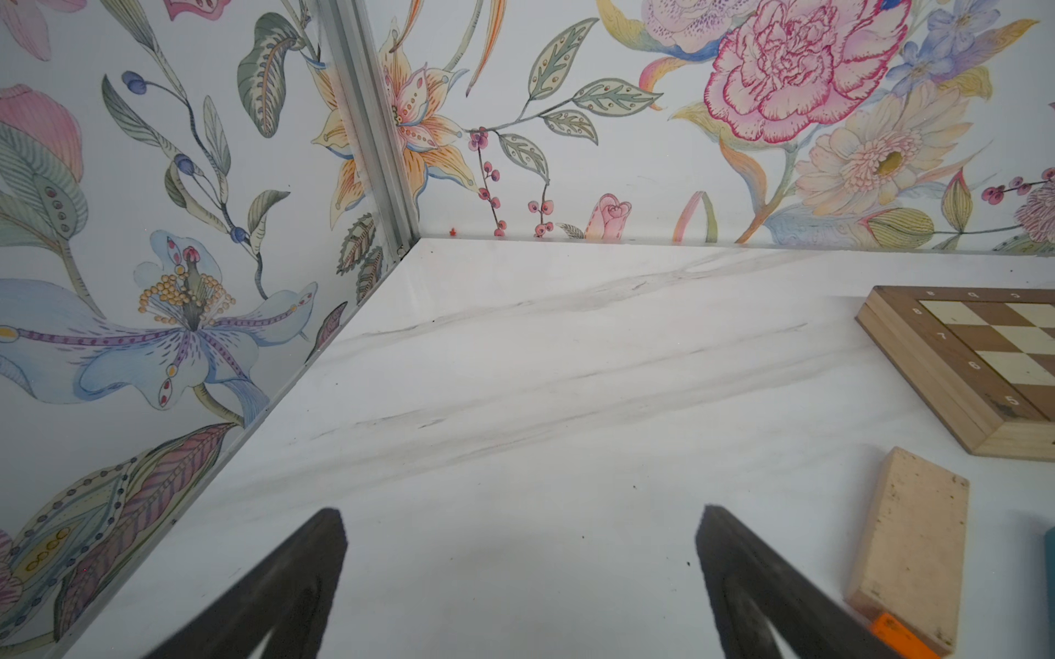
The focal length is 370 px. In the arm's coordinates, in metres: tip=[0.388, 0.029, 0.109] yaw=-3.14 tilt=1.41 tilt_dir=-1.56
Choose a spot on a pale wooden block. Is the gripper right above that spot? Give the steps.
Pale wooden block: pixel (906, 580)
Going straight down, the gripper lands at: (540, 658)
Error right in the picture ≈ 0.159 m
Error up in the picture ≈ 0.020 m
Picture right, in the arm's axes = (cos(yaw), sin(yaw)) = (cos(-3.14), sin(-3.14)) = (-1.000, -0.002)
Picture up, in the arm's axes = (-sin(yaw), cos(yaw)) = (0.002, -1.000)
Move = error right · picture right + error up · picture up = 0.159 · (-1.000, -0.002) + 0.020 · (0.002, -1.000) = (-0.159, -0.020) m
New position = tip + move = (0.388, 0.029) + (-0.159, -0.020) = (0.229, 0.009) m
Length of the move = √((-0.159)² + (-0.020)²) = 0.160 m
Lined up (within 0.02 m)? 0.160 ≥ 0.02, so no
